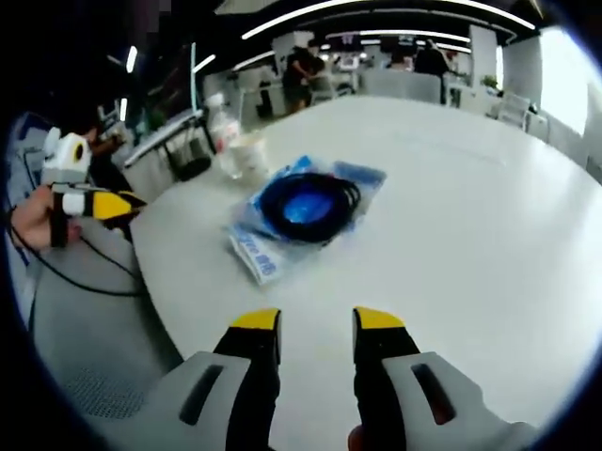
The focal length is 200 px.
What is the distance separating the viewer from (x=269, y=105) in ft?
12.175

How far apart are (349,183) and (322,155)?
0.581 ft

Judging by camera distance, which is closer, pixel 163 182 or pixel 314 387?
pixel 314 387

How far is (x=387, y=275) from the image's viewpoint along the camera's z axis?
18.1 centimetres

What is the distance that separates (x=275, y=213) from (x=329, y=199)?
7.0 centimetres

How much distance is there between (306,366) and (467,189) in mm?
331

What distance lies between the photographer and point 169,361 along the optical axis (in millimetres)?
134

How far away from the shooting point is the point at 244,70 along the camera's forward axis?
3455mm

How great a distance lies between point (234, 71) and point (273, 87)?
1.365 meters

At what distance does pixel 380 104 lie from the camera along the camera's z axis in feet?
2.364

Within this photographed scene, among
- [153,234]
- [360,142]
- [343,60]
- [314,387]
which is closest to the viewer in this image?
[314,387]

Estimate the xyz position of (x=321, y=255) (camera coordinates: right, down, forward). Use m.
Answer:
(0.011, 0.038, 0.214)

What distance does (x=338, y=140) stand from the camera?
1.461ft

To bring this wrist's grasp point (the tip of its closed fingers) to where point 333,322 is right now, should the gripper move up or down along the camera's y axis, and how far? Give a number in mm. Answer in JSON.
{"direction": "down", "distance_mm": 34}

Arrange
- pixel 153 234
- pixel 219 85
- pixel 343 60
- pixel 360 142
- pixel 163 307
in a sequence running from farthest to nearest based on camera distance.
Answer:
pixel 219 85, pixel 343 60, pixel 360 142, pixel 153 234, pixel 163 307

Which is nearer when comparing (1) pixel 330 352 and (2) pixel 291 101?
(1) pixel 330 352

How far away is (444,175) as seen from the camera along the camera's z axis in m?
0.285

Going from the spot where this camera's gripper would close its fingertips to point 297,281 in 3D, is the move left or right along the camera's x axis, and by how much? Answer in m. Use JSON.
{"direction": "left", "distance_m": 0.024}

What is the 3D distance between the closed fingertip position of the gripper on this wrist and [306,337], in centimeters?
5.3

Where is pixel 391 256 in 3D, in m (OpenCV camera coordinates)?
(0.085, 0.038, 0.196)

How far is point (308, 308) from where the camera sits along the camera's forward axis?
0.171 m

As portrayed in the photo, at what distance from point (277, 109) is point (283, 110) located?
0.519 feet

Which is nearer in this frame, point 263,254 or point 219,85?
point 263,254

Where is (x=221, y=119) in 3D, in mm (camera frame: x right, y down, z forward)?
(-164, -185, 307)

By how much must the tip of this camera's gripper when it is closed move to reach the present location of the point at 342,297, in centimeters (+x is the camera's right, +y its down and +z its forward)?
(1.8, 1.6, 4.6)

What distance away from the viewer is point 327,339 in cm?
14.6

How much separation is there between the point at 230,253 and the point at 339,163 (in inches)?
8.20
